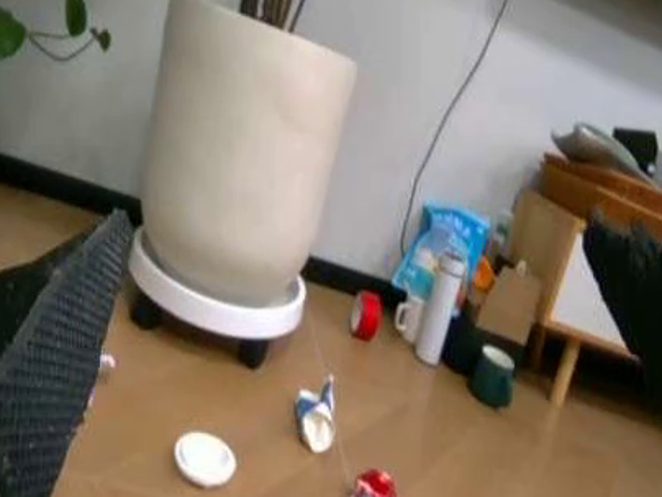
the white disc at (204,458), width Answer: 9.3 centimeters
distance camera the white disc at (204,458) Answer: 80.1 centimeters
